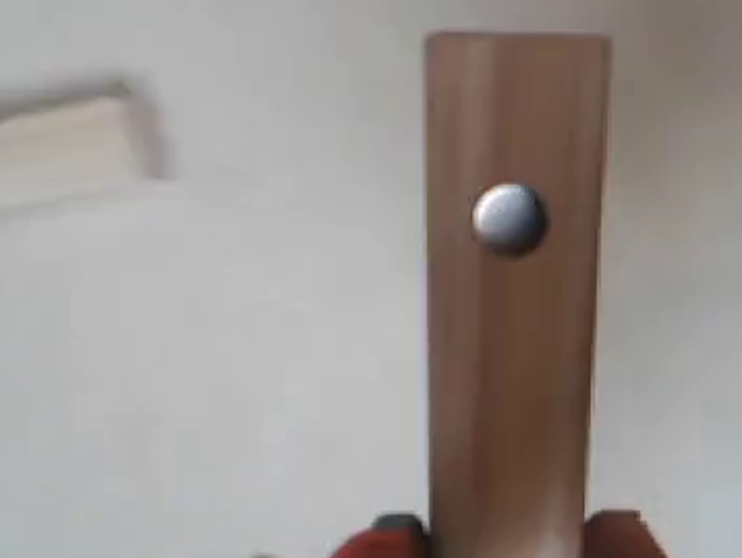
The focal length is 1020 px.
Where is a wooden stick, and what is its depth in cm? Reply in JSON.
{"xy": [517, 102], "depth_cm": 9.3}
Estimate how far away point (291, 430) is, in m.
0.218
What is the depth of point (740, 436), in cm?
18.3
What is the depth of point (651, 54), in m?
0.179
